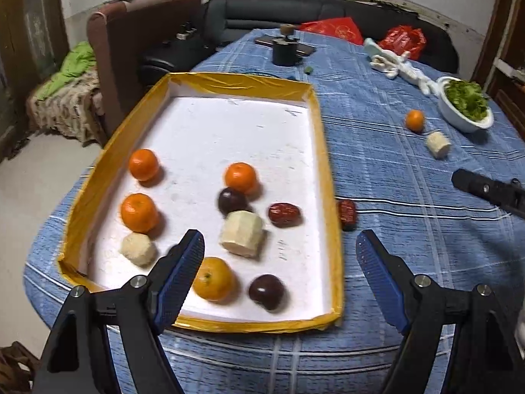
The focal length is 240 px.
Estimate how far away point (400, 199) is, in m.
0.248
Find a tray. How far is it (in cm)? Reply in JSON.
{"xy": [201, 122], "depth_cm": 30.4}
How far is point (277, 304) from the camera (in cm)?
14.9
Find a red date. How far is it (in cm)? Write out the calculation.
Pixel: (282, 214)
Edges: (268, 214), (300, 214)
Apparent span = 300 - 268 = 32 px
Actual span ≈ 2.9 cm
Depth = focal length * actual span / apparent span = 240 * 2.9 / 32 = 21.8 cm
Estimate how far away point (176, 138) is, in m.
0.278
